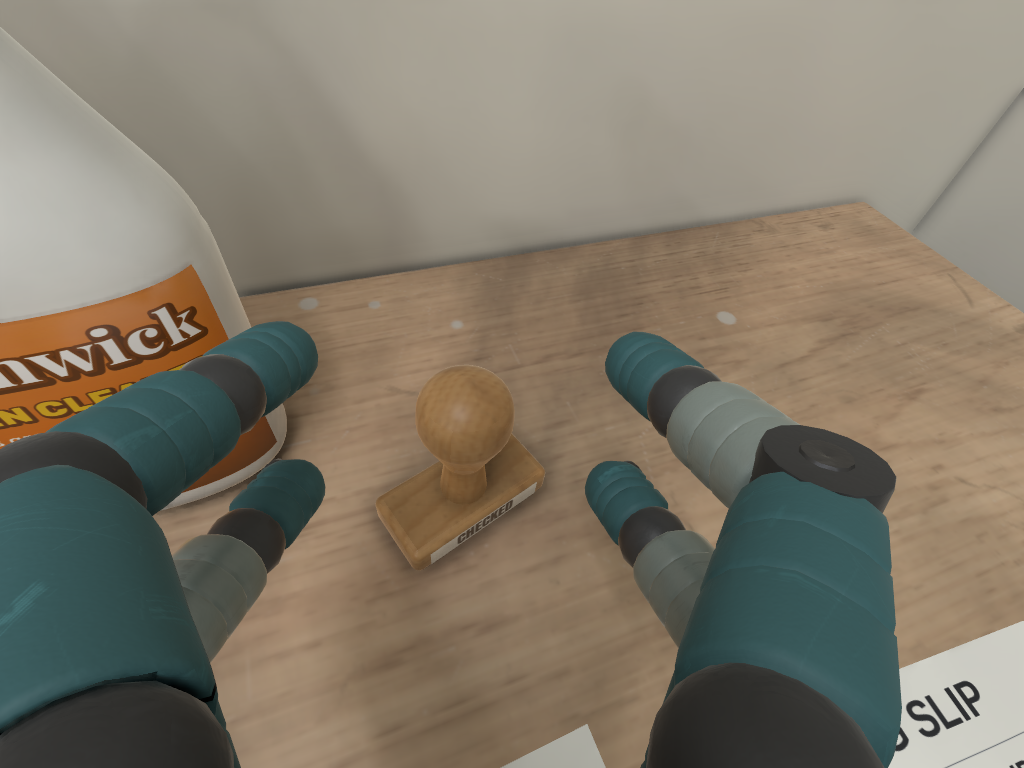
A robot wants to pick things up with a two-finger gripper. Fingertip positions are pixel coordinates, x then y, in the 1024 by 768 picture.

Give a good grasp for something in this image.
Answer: [[384, 444], [540, 446]]

